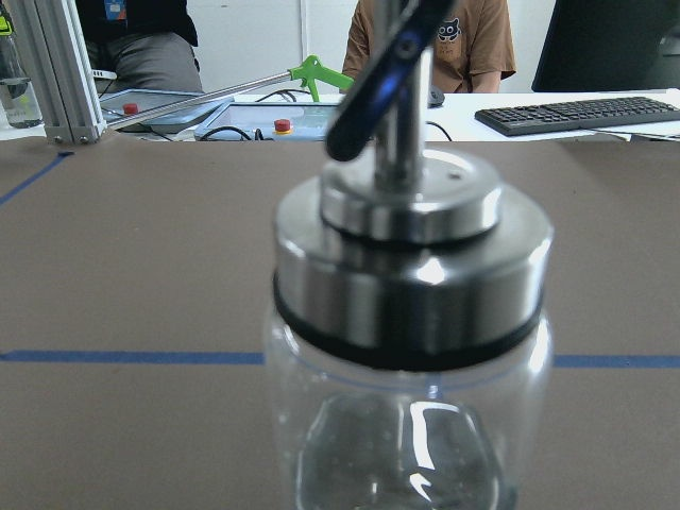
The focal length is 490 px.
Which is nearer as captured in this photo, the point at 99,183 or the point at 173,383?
the point at 173,383

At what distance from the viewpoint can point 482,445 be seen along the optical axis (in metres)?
0.224

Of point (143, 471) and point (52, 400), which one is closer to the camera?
point (143, 471)

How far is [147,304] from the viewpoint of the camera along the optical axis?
0.343 m

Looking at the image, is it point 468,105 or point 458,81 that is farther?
point 458,81

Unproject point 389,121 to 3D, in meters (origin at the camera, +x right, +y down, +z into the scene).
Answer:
(0.015, -0.041, 0.153)

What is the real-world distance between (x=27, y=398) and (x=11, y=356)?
0.144ft

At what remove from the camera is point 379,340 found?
0.528 feet

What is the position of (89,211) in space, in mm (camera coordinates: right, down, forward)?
(-238, -39, 466)

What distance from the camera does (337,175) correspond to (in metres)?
0.167

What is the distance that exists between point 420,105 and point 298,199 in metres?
0.063

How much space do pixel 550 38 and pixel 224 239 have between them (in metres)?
0.543

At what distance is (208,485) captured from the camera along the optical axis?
0.225m

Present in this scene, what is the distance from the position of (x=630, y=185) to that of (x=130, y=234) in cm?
49.6

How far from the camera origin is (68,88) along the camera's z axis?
579mm

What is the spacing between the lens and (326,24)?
2312mm

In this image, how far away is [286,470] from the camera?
0.227 m

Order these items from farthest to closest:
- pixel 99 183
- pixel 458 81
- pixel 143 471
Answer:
pixel 458 81 → pixel 99 183 → pixel 143 471

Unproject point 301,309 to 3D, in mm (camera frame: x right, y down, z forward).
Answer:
(-14, 20, 171)

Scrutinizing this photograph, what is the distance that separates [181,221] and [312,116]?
63.4 cm

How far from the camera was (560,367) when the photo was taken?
28.7 cm

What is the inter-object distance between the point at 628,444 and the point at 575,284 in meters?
0.141

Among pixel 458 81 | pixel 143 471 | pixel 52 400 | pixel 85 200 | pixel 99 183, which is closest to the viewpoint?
pixel 143 471
